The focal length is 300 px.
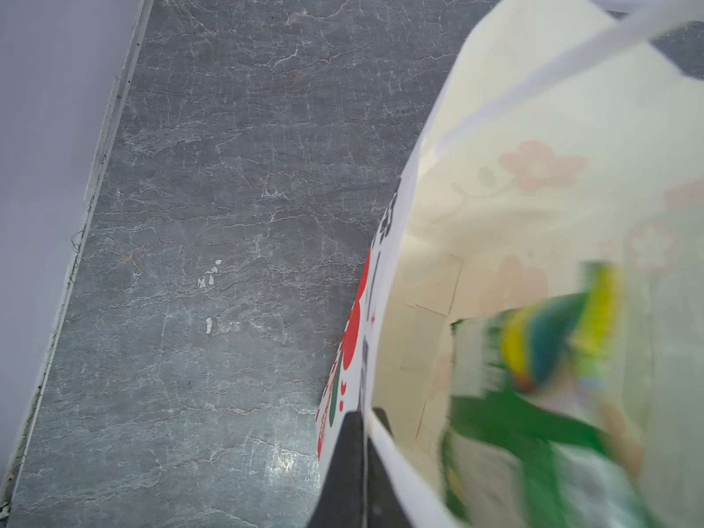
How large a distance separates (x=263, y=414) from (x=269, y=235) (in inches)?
7.44

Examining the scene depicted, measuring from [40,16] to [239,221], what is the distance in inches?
11.26

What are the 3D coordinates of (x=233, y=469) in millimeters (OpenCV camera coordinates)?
(-125, 203, 320)

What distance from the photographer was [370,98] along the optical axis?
39.1 centimetres

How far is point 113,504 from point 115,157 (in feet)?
1.210

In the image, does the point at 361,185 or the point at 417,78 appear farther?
the point at 417,78

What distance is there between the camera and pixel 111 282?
1.166 feet

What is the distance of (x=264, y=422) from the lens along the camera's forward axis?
327 millimetres

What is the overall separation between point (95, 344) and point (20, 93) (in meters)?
0.259

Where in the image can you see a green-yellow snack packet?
[548, 365]

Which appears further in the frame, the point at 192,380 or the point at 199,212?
the point at 199,212

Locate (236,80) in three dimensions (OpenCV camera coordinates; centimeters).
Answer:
(-15.4, -23.0, 39.8)

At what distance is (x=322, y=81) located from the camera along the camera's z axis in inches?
15.62

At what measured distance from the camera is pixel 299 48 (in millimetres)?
406

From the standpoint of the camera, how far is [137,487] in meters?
0.319

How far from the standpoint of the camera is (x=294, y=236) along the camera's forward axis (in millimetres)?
361

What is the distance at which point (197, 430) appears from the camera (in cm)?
32.7
